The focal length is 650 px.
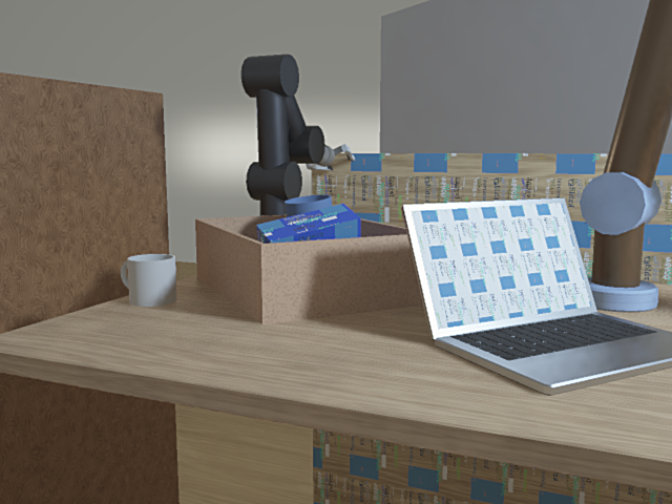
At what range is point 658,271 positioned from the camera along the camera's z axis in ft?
5.08

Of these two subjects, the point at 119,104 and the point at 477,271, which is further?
the point at 119,104

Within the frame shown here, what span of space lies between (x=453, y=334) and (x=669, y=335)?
0.29m

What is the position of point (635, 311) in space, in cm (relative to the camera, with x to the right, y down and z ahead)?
(47.8, 9.4, 103.1)

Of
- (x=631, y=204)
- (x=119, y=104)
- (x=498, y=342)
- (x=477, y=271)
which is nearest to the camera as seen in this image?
(x=498, y=342)

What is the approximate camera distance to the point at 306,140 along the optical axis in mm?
1477

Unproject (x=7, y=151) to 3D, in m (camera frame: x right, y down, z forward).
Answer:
(-0.624, -0.191, 1.231)

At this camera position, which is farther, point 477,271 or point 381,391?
point 477,271

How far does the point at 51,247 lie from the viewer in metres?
1.34

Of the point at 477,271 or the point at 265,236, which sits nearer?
the point at 477,271

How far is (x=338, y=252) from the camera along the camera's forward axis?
998mm

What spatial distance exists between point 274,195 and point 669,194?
0.92 meters

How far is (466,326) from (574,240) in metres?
0.27

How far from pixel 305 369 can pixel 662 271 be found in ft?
3.72

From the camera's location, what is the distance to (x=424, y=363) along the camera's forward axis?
78.3cm

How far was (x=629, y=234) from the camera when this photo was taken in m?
1.04

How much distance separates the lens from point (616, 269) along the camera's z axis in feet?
3.44

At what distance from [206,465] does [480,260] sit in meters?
1.85

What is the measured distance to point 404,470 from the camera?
1883 millimetres

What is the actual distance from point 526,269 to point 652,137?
295mm

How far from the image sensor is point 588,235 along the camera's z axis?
5.245ft

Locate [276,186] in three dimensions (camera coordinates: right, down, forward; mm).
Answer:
(-131, -145, 1425)

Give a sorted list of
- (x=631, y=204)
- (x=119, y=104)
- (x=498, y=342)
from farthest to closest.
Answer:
(x=119, y=104) → (x=631, y=204) → (x=498, y=342)
